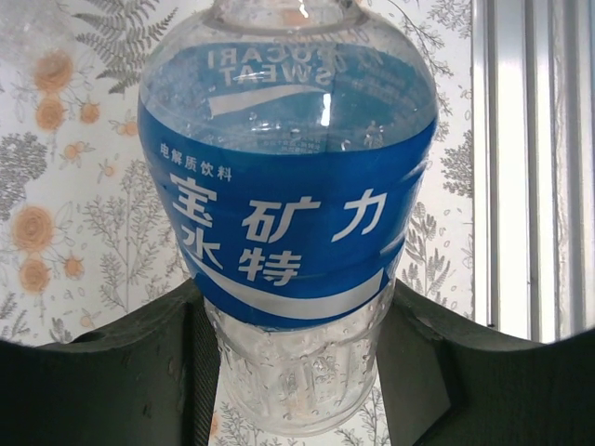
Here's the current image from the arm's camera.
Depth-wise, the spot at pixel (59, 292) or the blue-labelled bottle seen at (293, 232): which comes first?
blue-labelled bottle seen at (293, 232)
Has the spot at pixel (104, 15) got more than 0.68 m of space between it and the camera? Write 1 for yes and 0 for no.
0
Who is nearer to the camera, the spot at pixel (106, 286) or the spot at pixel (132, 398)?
spot at pixel (132, 398)
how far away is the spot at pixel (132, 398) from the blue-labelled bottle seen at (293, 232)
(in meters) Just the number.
0.042
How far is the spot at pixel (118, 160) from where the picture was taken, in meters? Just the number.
0.321
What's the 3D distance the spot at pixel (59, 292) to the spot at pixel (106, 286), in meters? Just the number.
0.044
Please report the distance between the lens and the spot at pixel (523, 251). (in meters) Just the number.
0.279
